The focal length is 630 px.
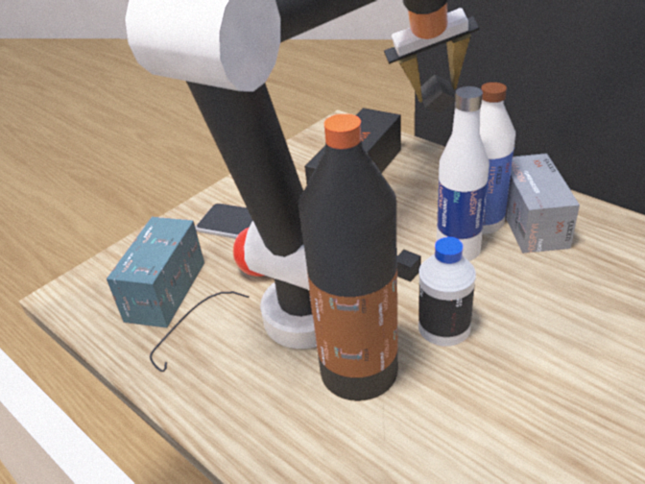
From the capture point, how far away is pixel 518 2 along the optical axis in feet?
3.704

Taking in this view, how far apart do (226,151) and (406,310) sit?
1.098ft

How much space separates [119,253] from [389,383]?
1.486 feet

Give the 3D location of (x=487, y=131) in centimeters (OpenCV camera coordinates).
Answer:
(20.7, -13.9, 78.6)

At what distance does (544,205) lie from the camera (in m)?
0.795

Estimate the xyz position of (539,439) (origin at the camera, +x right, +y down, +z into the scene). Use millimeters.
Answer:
(216, 196, 622)

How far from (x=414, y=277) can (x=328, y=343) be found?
0.223 meters

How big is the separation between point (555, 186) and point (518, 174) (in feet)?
0.173

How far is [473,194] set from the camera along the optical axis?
2.515ft

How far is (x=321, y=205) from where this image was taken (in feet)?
1.752

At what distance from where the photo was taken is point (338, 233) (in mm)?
533

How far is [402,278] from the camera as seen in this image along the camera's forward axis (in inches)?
32.20

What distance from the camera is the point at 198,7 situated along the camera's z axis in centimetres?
44.0

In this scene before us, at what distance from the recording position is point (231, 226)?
92.6 cm

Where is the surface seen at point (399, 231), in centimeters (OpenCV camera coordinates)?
(11.1, -1.4, 89.6)

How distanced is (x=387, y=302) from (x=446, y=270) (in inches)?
4.01

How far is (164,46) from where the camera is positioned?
461mm

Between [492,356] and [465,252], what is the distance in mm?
164
